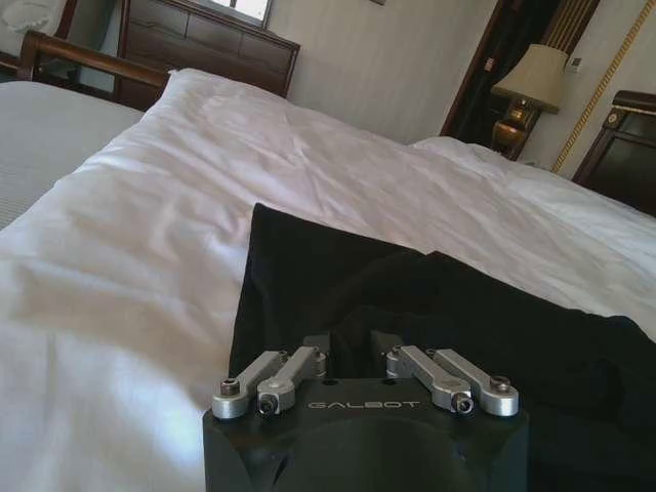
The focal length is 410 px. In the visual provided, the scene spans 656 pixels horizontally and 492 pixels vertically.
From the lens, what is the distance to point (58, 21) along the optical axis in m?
2.297

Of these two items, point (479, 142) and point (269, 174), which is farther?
point (479, 142)

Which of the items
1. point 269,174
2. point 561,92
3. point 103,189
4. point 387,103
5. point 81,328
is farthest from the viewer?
point 387,103

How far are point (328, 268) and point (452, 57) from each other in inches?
149.88

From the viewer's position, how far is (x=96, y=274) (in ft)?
0.891

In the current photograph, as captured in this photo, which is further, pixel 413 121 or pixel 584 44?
pixel 413 121

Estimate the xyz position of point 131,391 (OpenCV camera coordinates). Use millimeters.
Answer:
(-99, 70, 201)

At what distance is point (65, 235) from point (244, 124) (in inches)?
26.35

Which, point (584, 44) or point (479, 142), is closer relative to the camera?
point (584, 44)

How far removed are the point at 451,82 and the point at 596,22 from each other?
1.354 metres

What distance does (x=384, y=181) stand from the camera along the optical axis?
83.4 centimetres

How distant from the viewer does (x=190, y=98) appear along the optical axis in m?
1.007

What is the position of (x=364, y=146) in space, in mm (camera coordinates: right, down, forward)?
(98, -305, 1166)

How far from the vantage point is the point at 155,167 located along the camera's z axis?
0.476 meters

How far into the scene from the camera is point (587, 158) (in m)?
2.222

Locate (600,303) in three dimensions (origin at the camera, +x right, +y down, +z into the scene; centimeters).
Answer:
(41.5, 8.0, 61.8)

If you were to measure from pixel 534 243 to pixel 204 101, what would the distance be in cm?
85.7

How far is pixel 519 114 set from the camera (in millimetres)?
2578

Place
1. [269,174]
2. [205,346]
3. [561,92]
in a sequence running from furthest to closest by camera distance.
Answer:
[561,92], [269,174], [205,346]

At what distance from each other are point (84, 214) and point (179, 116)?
50.8 centimetres

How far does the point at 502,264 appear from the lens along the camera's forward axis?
66.3cm

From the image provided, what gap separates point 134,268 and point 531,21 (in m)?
4.086

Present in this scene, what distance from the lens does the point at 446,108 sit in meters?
3.769
